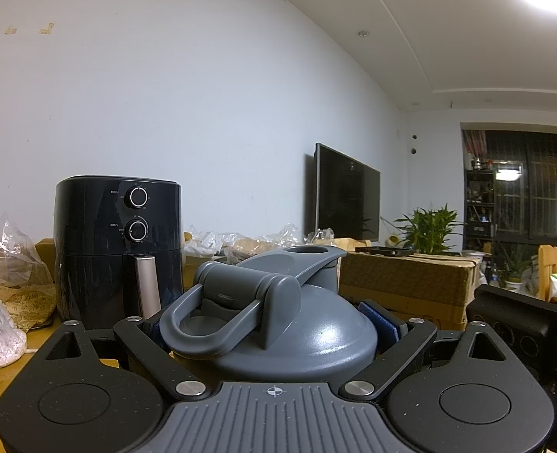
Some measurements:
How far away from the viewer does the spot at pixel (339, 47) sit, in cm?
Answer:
189.2 centimetres.
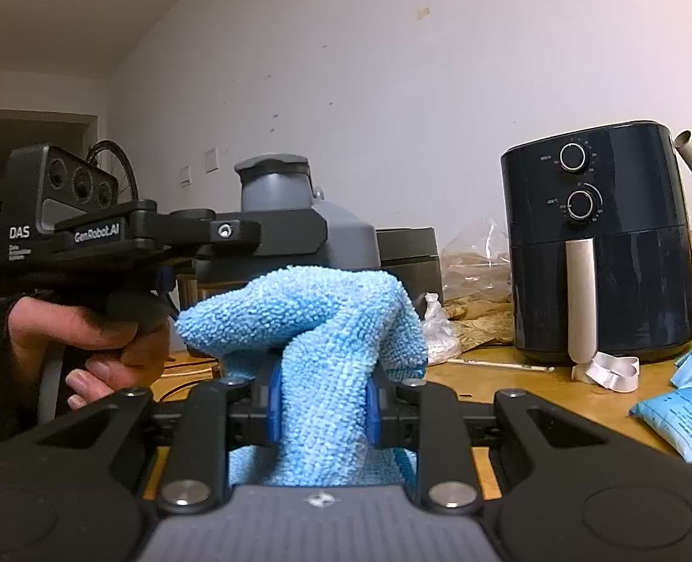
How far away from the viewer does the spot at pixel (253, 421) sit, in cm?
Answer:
9.2 centimetres.
